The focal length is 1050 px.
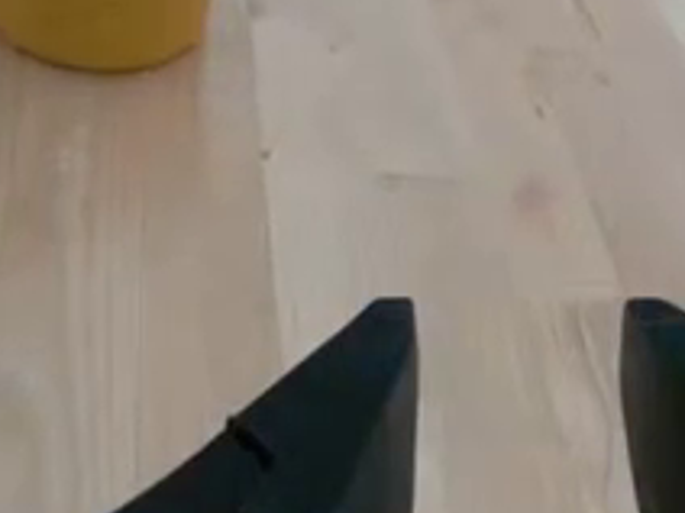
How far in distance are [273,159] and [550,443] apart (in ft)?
0.512

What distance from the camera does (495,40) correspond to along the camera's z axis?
1.692ft

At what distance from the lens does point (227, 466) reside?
0.071 m

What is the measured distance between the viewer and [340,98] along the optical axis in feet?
1.505

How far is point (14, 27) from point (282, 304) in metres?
0.163

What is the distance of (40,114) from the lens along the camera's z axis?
41.2cm

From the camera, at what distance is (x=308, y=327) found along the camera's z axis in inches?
14.50

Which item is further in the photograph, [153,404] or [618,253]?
[618,253]

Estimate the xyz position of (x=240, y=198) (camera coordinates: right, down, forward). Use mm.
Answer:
(-38, -23, 404)

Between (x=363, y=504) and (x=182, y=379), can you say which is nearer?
(x=363, y=504)

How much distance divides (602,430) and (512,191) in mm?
116

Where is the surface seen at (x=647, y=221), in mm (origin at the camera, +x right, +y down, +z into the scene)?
(132, -16, 445)

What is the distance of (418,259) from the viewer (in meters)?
0.400

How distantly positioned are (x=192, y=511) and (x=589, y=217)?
0.390 meters

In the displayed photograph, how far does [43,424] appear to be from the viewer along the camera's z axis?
0.324m

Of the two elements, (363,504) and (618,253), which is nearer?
(363,504)

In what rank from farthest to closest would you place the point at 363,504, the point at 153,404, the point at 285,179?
the point at 285,179 > the point at 153,404 > the point at 363,504

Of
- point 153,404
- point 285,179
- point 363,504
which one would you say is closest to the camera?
point 363,504

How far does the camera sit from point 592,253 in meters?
0.423

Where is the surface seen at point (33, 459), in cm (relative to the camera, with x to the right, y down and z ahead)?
(-8.8, 5.8, 31.5)

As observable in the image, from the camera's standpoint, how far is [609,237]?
0.431 metres

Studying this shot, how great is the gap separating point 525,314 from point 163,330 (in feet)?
0.438

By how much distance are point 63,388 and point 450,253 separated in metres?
0.153
